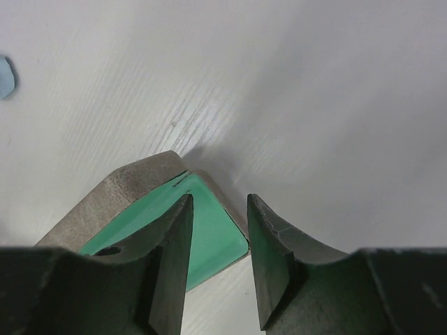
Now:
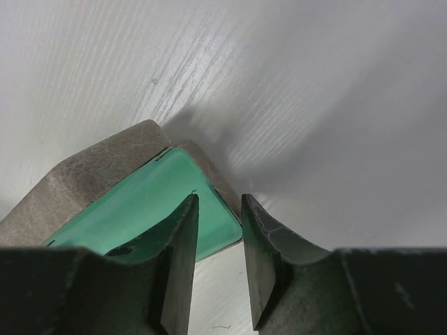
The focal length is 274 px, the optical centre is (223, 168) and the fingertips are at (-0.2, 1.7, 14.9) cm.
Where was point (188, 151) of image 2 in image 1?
[201, 177]
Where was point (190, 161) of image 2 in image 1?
[203, 185]
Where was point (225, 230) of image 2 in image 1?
[232, 248]
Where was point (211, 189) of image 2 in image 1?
[220, 208]
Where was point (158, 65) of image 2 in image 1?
[177, 111]
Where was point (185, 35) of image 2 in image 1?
[199, 88]
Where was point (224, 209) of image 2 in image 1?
[232, 226]
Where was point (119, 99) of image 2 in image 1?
[142, 139]
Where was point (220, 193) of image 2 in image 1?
[228, 212]
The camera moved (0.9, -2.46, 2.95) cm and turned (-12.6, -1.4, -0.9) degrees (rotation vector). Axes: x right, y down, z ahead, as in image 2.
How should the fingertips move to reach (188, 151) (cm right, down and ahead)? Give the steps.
Same point in image 1: (201, 177)
Lens distortion: small
Corrected for the turn = (201, 177) rotated by (12.6, 1.4, 0.9) degrees = (208, 116)
Disparity in y = 116 - 151 = -35 px
Pixels from centre = 116 - 168 = -52 px
Depth = (focal length * move down - pixels from centre * move ahead) / disparity = (274 * (-2.46) - (-52) * 2.95) / (-35) = (-674.04 - (-153.4)) / (-35) = -520.64 / (-35) = 14.9 cm
Right of the camera = (x - centre x) * depth / focal length = (188 - 223) * 14.9 / 274 = -1.9 cm
Down from the camera = (y - centre y) * depth / focal length = (151 - 168) * 14.9 / 274 = -0.9 cm
From the fingertips = (right, down, depth) - fingertips = (-1.9, -0.9, 14.9) - (-0.2, 1.7, 14.9) = (-1.7, -2.6, 0.0) cm
Is that point where the fingertips would close? no
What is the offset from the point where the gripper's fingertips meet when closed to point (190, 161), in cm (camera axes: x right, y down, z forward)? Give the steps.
Same point in image 1: (203, 185)
Lens distortion: small
Corrected for the turn = (203, 185) rotated by (12.6, 1.4, 0.9) degrees = (210, 124)
Disparity in y = 124 - 161 = -37 px
Pixels from centre = 124 - 168 = -44 px
Depth = (focal length * move down - pixels from centre * move ahead) / disparity = (274 * (-2.46) - (-44) * 2.95) / (-37) = (-674.04 - (-129.8)) / (-37) = -544.24 / (-37) = 14.7 cm
Right of the camera = (x - centre x) * depth / focal length = (190 - 223) * 14.7 / 274 = -1.8 cm
Down from the camera = (y - centre y) * depth / focal length = (161 - 168) * 14.7 / 274 = -0.4 cm
From the fingertips = (right, down, depth) - fingertips = (-1.8, -0.4, 14.7) - (-0.2, 1.7, 14.9) = (-1.6, -2.1, -0.2) cm
Is that point where the fingertips would close? maybe
